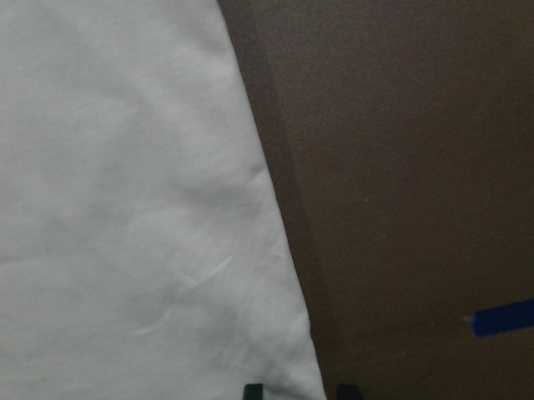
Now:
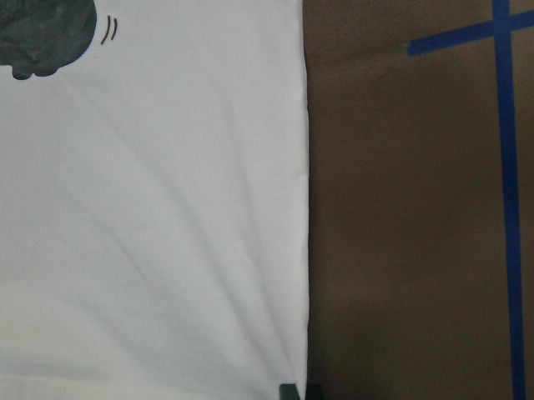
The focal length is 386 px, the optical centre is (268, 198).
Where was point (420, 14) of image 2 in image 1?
[491, 268]
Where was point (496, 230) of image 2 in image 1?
out of view
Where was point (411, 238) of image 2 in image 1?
out of view
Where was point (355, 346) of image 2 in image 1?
out of view
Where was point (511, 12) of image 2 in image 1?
out of view
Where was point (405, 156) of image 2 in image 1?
out of view
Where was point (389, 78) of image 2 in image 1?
[445, 376]
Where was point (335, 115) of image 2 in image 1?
out of view
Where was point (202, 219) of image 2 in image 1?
out of view
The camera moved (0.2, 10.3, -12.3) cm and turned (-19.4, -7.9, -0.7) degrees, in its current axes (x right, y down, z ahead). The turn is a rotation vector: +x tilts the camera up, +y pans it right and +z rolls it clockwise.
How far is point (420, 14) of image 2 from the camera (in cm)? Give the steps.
In image 1: (491, 268)
Lens distortion: small
Corrected for the turn = (491, 268) rotated by (19.4, 7.9, 0.7) degrees = (567, 140)
Disparity in x = 567 - 420 = 147 px
Pixels from centre = 567 - 268 = 299 px
Depth = (focal length * move right - pixels from centre * move ahead) / disparity = (386 * 0.2 - 299 * (-12.3)) / 147 = (77.2 - (-3677.7)) / 147 = 3754.9 / 147 = 25.5 cm
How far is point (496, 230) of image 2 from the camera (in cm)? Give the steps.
In image 1: out of view, so can't triangulate
Estimated depth: about 28.5 cm
